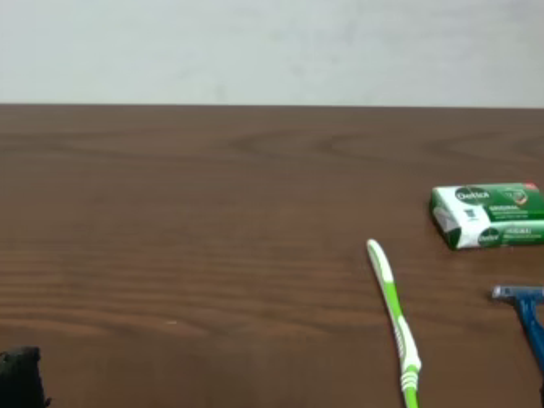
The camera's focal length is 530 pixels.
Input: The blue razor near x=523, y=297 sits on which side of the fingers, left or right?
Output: Right.
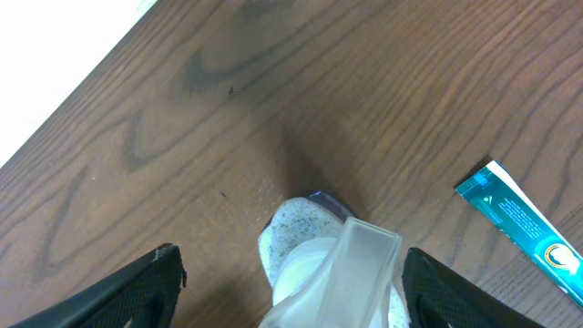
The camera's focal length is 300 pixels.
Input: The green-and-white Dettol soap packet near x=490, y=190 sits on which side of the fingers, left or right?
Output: Right.
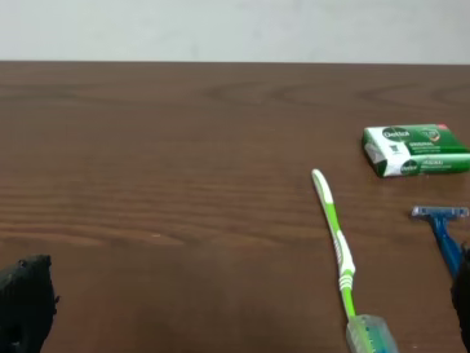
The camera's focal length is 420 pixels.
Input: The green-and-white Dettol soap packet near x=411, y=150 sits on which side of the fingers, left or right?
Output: Right.
